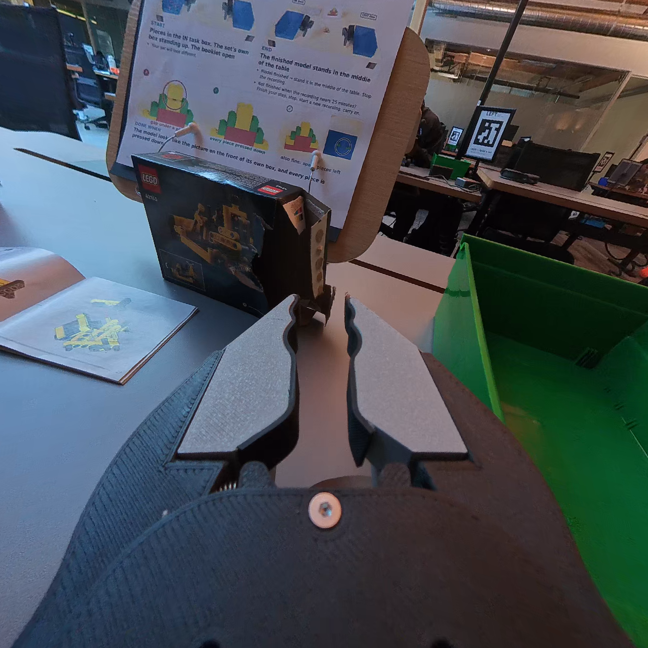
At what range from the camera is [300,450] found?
0.601ft

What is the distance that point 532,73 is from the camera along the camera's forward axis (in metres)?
4.862

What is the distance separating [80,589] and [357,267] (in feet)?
1.362

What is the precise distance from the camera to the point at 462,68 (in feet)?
16.300

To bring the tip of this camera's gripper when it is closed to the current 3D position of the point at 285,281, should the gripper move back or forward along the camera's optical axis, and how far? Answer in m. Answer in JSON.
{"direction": "forward", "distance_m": 0.090}

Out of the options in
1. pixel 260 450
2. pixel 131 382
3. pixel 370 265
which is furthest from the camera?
pixel 370 265

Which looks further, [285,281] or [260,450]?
[285,281]

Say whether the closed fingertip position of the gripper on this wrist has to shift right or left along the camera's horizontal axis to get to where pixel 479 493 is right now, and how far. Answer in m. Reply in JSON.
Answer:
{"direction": "right", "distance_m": 0.033}

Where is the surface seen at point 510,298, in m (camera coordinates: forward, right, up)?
(0.315, 0.216, 0.030)

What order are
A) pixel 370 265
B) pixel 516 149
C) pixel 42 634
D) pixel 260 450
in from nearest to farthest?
pixel 42 634, pixel 260 450, pixel 370 265, pixel 516 149

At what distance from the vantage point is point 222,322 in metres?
0.268

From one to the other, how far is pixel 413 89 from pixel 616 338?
0.341 meters

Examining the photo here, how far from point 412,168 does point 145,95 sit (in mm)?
1781

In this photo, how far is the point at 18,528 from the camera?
0.421 ft

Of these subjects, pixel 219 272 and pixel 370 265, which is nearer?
pixel 219 272

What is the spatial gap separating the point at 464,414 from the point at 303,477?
0.131 meters

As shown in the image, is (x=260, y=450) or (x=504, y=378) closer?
(x=260, y=450)

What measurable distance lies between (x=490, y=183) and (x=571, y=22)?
224.30 inches

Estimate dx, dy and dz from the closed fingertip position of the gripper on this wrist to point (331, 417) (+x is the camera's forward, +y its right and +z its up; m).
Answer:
(0.055, 0.006, -0.085)

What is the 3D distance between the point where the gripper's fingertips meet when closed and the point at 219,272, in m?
0.157

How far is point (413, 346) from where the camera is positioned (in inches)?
3.86

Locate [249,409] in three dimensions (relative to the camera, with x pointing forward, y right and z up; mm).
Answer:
(73, -20, -23)

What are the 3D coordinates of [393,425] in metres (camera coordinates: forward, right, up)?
(0.070, 0.018, -0.026)

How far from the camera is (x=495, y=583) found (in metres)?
0.042

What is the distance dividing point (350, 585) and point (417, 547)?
1.3 cm

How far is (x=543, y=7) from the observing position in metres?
4.201

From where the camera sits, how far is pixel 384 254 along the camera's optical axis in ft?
1.611
